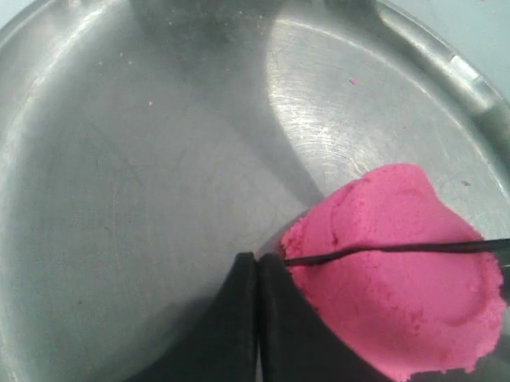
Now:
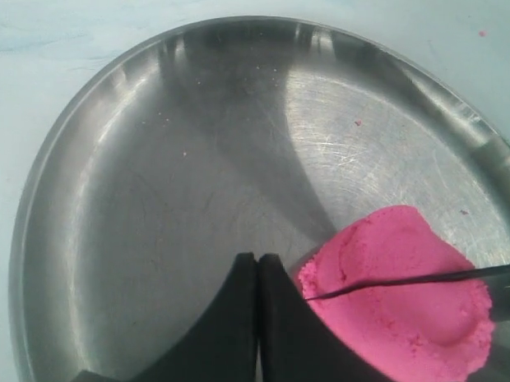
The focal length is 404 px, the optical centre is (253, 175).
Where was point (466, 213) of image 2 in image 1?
[469, 184]
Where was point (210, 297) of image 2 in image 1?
[177, 272]
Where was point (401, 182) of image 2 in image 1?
[400, 148]
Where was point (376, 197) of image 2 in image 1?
[371, 163]
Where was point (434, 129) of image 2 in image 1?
[435, 92]
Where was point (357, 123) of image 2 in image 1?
[352, 82]
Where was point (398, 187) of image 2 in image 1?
[396, 153]
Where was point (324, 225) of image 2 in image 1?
[314, 191]
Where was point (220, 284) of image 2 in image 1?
[189, 256]
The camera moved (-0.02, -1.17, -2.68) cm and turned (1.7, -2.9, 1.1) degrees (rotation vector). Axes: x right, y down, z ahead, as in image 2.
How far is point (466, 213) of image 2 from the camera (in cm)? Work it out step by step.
Match in image 1: (469, 184)
Lens distortion: small
Without the rotation = (469, 184) rotated by (-1.7, 2.9, -1.1) degrees = (497, 192)
Shift in x = 497 - 466 = 31 px
Pixels from centre = 497 - 253 = 244 px
Depth = (focal length · move right - pixels from centre · move ahead) / shift = (404 · (-0.02) - 244 · (-2.68)) / 31 = (-8.08 - (-653.92)) / 31 = 645.84 / 31 = 20.8 cm
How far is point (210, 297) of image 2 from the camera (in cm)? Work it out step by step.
Match in image 1: (177, 272)
Lens distortion: small
Without the rotation = (177, 272) rotated by (-1.7, 2.9, -1.1) degrees = (199, 285)
Shift in y = 285 - 297 = -12 px
Pixels from centre = 285 - 175 = 110 px
Depth = (focal length · move down - pixels from centre · move ahead) / shift = (404 · (-1.17) - 110 · (-2.68)) / (-12) = (-472.68 - (-294.8)) / (-12) = -177.88 / (-12) = 14.8 cm
